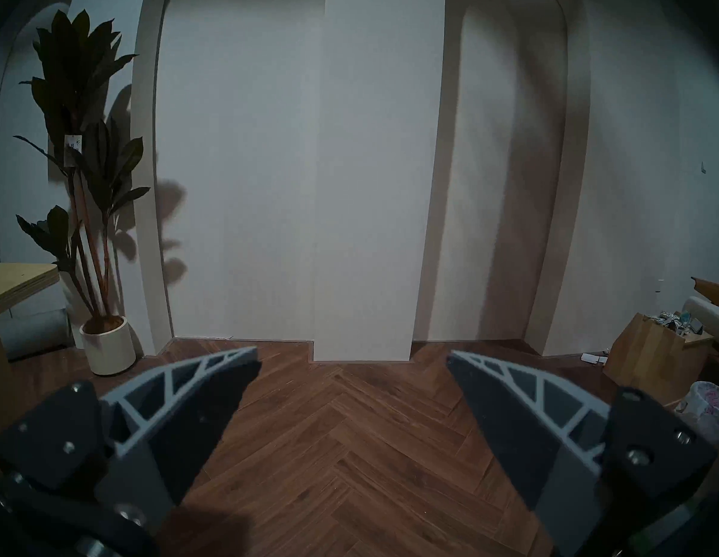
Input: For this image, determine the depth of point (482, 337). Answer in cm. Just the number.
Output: 173.6
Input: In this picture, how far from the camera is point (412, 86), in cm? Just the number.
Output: 110.8
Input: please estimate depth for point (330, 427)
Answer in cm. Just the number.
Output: 104.0
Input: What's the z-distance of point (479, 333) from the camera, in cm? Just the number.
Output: 172.5
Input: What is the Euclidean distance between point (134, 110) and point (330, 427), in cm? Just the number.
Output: 151.2
